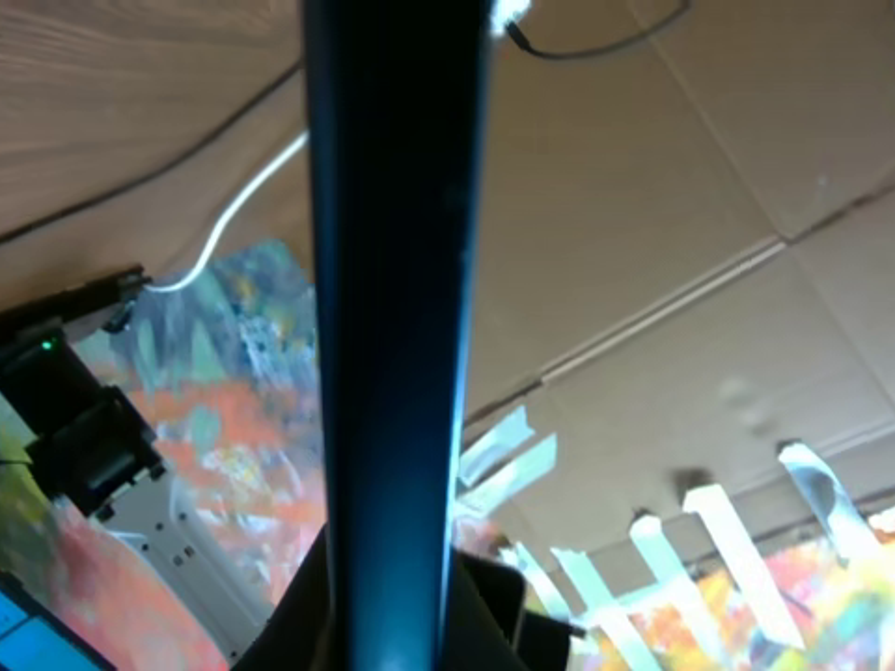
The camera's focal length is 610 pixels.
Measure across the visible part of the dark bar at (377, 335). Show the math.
True span ≈ 1.2 cm
Opposite edges: (319, 335), (467, 335)
Span in the image = 467 - 319 = 148 px
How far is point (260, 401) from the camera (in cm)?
107.6
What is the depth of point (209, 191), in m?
0.539
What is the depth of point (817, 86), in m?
0.707
